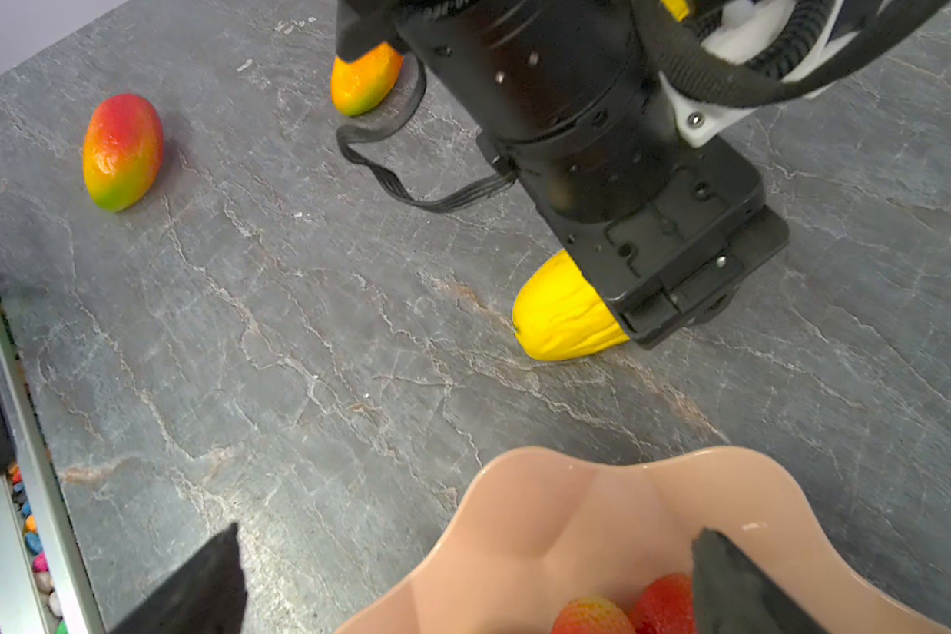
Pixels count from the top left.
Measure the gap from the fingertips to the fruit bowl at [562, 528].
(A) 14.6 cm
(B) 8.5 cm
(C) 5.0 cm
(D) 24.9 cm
A

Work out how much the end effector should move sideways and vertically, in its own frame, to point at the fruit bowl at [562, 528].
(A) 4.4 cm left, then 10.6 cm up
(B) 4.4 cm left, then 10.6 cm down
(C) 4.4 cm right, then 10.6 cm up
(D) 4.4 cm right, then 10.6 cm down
D

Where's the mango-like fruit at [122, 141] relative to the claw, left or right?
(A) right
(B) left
B

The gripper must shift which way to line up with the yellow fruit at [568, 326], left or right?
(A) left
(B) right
B

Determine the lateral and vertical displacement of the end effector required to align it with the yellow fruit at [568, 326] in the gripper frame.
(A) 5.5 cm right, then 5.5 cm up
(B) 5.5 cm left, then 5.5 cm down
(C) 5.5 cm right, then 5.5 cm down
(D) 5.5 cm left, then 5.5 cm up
C

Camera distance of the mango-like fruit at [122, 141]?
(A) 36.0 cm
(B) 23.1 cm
A

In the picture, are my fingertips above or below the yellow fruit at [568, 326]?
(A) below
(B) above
A

